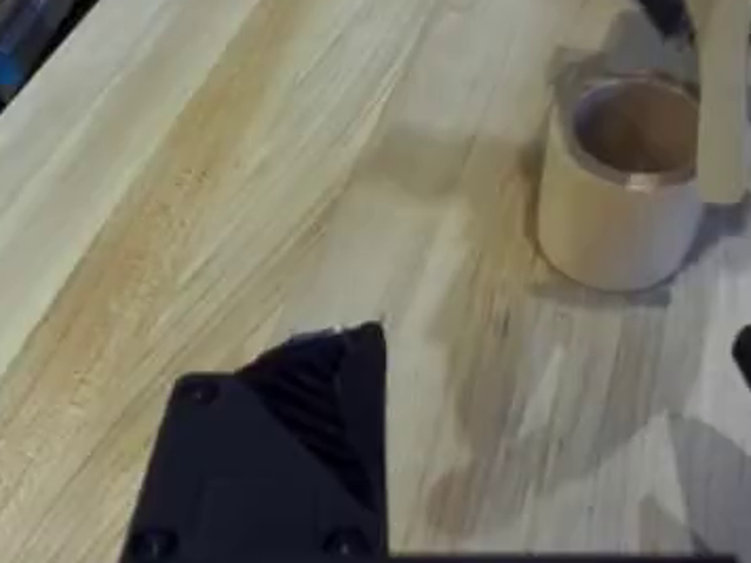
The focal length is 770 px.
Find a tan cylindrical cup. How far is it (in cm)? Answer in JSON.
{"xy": [621, 207], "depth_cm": 24.9}
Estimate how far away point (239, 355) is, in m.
0.28
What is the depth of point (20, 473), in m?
0.26
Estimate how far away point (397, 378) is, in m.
0.27
